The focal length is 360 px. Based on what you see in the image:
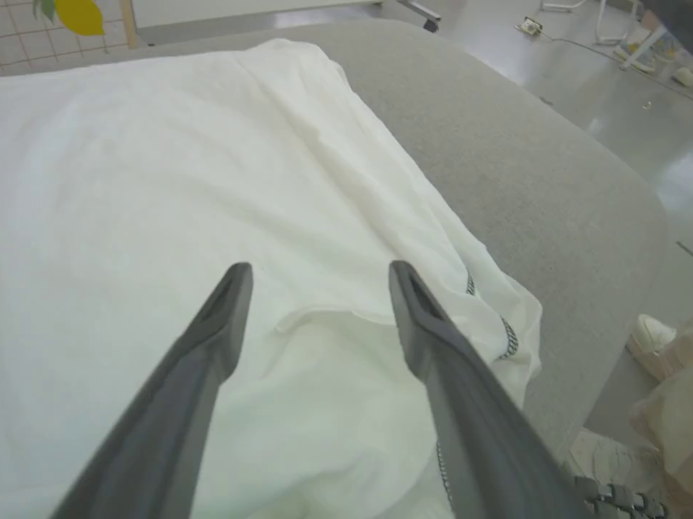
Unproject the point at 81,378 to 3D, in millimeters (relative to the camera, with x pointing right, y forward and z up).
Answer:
(-117, 143, -53)

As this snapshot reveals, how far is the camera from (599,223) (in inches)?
13.23

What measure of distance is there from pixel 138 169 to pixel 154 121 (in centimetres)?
5.3

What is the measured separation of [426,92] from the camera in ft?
1.31

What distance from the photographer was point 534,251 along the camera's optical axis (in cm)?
28.9

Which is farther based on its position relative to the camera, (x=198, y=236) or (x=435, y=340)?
(x=198, y=236)

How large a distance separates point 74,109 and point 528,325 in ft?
1.13

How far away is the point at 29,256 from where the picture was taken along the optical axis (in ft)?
0.53

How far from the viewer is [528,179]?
0.34 meters

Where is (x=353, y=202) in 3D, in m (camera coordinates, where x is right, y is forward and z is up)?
(0.004, 0.252, 0.041)

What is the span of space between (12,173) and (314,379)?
0.709ft

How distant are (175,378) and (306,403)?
11.7cm

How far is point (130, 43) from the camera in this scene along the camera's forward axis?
2.267 feet

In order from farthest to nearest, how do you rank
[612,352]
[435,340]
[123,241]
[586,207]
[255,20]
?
[255,20] → [586,207] → [612,352] → [123,241] → [435,340]

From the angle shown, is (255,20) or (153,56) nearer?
(153,56)

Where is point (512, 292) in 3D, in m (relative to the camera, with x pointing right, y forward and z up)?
(0.110, 0.248, -0.022)

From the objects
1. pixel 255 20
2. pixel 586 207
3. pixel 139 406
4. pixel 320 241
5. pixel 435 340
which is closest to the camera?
pixel 139 406

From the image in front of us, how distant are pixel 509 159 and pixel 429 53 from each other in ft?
0.80

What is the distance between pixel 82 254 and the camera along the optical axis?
0.562ft

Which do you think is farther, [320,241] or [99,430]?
[320,241]

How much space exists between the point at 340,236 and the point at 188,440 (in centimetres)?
17.9

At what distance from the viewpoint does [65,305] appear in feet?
0.51

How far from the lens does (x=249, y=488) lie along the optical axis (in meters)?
0.15
